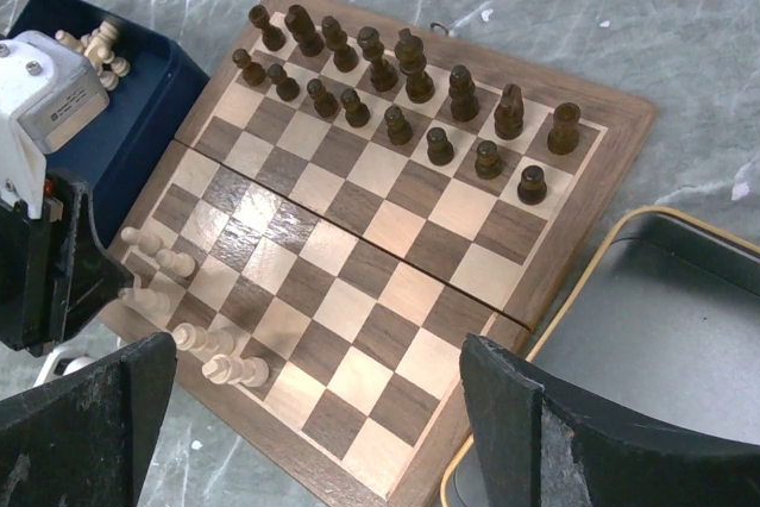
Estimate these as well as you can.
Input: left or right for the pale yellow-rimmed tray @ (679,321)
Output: Right.
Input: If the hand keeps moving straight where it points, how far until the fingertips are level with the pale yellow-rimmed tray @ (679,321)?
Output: 0.079 m.
